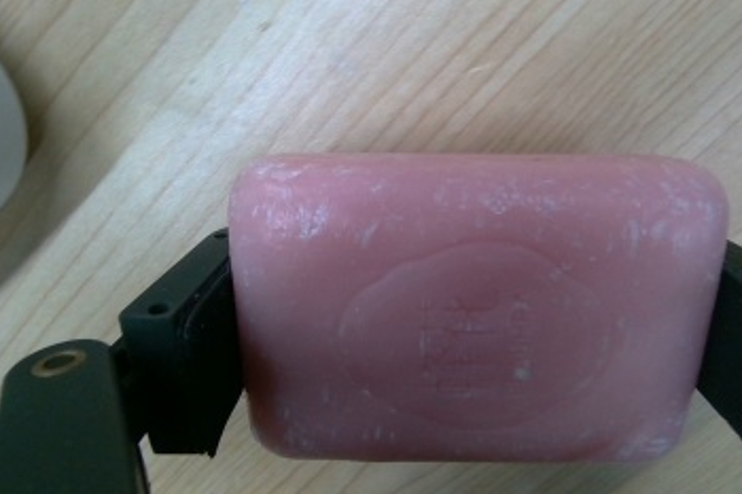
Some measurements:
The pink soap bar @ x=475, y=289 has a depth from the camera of 6.3cm.
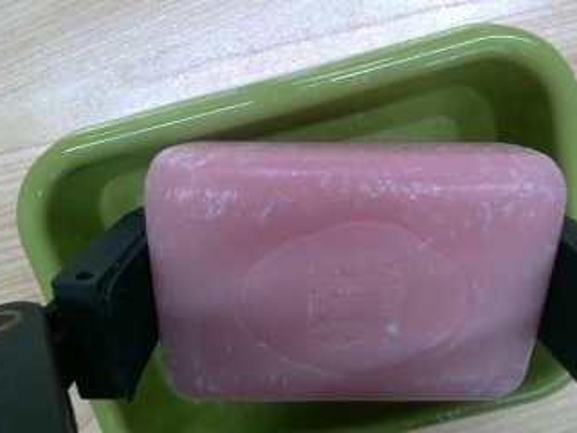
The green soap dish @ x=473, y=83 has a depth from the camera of 9.7cm.
